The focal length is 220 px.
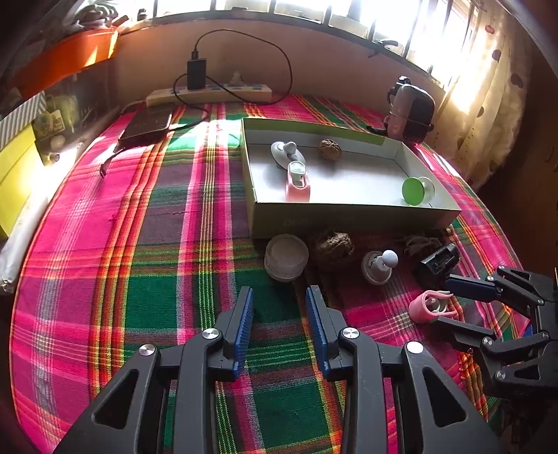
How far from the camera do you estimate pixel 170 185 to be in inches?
7.12

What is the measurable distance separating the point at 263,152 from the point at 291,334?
0.632ft

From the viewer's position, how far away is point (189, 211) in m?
0.164

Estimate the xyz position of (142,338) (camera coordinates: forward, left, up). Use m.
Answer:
(0.099, 0.081, -0.060)

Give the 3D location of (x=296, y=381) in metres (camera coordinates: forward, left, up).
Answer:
(0.101, -0.010, -0.080)

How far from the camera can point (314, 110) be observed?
391mm

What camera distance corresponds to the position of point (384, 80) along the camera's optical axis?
1.501 feet

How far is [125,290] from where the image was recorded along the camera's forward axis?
0.374ft

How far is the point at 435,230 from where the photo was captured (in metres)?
0.203

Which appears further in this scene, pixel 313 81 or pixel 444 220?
pixel 313 81

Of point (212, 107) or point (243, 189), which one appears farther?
point (212, 107)

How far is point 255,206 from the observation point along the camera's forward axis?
5.08 inches

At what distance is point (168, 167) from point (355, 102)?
1.868 feet

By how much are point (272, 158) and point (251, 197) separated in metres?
0.107

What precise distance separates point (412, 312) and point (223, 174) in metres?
0.207

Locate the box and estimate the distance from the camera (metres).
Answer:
(349, 217), 0.152 metres

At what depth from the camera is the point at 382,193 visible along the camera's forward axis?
0.224 m

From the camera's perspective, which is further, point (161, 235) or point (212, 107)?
point (212, 107)
